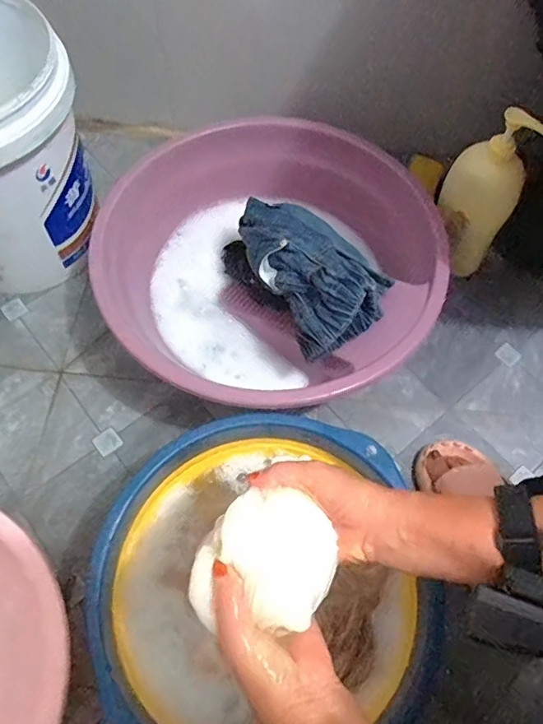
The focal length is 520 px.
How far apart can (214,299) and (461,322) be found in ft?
1.354

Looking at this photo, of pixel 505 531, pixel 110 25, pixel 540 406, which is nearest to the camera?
pixel 505 531

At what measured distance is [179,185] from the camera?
0.833m

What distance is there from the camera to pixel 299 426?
61.5 cm

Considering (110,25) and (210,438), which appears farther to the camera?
(110,25)

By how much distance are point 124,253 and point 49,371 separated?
0.221 metres

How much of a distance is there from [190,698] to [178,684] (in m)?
0.018

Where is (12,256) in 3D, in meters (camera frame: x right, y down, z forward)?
(-0.403, -0.165, 0.807)

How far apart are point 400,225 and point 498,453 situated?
39.0 cm

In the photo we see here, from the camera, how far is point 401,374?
81.4cm

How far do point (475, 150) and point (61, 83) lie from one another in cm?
57.7

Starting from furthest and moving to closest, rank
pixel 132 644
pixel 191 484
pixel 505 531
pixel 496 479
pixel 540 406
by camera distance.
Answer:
pixel 540 406 > pixel 496 479 > pixel 191 484 > pixel 132 644 > pixel 505 531

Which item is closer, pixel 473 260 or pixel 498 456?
pixel 498 456

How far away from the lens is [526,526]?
342mm

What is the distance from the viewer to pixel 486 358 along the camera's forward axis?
0.852 metres

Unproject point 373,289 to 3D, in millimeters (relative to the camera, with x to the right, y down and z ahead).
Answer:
(128, -92, 651)

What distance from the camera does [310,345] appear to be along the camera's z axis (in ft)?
2.159

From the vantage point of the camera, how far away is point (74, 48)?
3.274 feet

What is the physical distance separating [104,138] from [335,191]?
0.540m

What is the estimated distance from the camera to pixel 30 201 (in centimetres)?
72.0

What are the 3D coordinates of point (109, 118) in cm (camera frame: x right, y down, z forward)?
(-34.4, -51.9, 110.1)

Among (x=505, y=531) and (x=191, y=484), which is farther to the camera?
(x=191, y=484)

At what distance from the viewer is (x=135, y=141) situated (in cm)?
107.6
